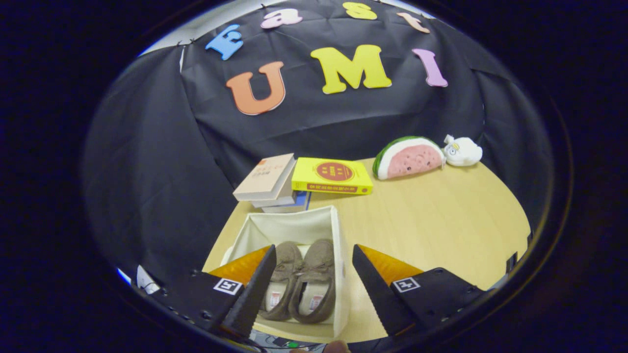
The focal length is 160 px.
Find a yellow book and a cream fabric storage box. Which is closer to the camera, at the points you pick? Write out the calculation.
Yellow book: at (332, 175), depth ≈ 51.4 cm
Cream fabric storage box: at (338, 230), depth ≈ 23.3 cm
Compare the depths: 23.3 < 51.4
Answer: cream fabric storage box
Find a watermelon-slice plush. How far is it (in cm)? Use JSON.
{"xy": [409, 158], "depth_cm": 48.6}
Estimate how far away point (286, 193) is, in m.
0.489
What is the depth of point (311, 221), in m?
0.298
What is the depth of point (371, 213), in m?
0.428
